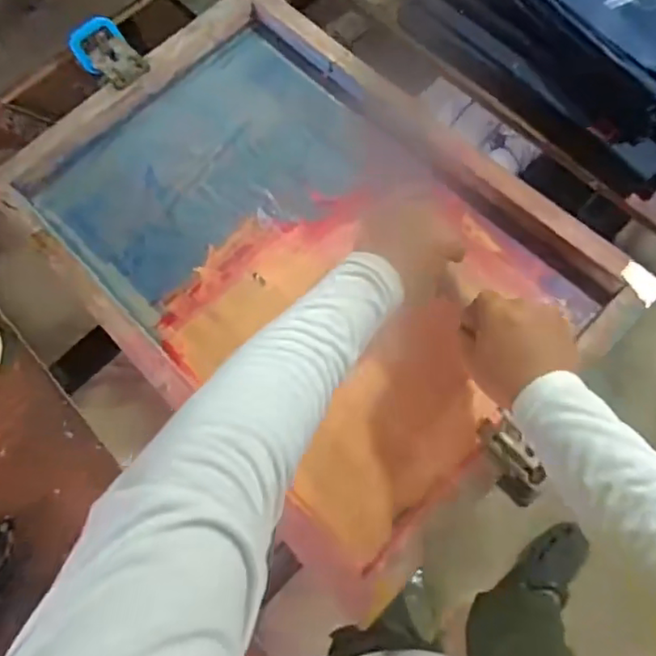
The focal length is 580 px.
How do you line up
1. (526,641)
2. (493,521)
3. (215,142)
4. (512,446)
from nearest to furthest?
1. (512,446)
2. (215,142)
3. (526,641)
4. (493,521)

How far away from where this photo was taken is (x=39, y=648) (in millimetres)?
258

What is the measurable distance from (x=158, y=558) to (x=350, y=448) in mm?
341

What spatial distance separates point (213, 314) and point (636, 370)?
51.33 inches

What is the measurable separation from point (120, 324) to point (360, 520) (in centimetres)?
32.9

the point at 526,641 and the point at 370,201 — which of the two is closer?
the point at 370,201

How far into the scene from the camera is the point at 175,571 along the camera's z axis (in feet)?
0.94

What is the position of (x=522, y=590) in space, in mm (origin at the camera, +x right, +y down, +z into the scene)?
(408, 544, 1276)

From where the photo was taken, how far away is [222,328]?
66.1 cm

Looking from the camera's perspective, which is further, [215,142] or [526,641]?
[526,641]

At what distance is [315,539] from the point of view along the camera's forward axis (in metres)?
0.58

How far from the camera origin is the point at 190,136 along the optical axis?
73.0 centimetres

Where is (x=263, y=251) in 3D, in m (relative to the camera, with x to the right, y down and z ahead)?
(-0.078, -0.093, 0.692)

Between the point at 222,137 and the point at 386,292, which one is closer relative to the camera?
the point at 386,292

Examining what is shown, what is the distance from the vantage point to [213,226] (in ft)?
2.32

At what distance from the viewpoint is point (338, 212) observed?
0.69 metres

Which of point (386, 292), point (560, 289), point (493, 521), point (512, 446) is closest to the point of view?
point (386, 292)

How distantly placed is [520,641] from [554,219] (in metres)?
0.98

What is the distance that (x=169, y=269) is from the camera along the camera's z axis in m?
0.69

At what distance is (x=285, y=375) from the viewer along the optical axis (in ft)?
1.35

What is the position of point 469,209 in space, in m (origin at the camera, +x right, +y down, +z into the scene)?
(0.170, -0.144, 0.693)

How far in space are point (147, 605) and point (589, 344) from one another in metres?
0.50

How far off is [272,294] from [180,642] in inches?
17.23
